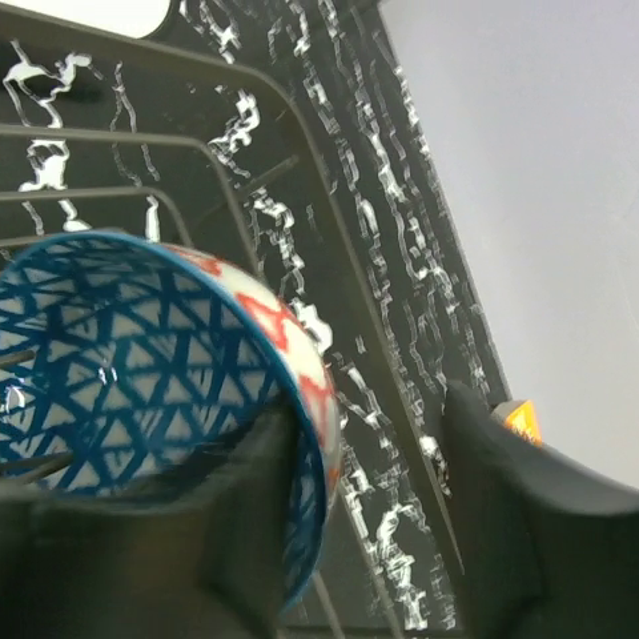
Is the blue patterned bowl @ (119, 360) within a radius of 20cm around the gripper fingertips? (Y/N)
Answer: Y
